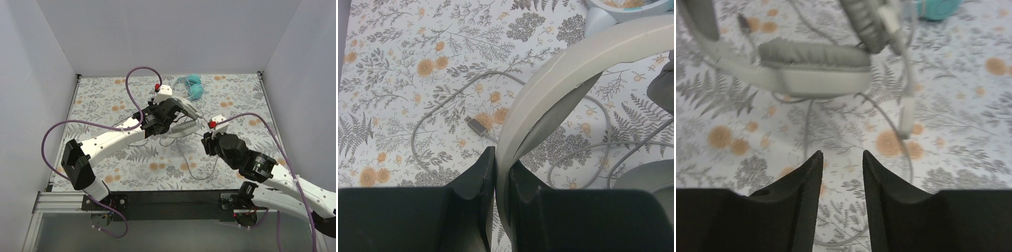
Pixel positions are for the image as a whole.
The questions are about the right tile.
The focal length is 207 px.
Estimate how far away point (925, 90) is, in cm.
38.0
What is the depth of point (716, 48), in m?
0.19
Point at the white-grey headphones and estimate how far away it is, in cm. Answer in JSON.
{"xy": [812, 73], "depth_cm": 17.7}
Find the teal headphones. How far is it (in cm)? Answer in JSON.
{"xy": [938, 8], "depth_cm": 38.2}
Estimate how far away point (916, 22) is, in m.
0.42
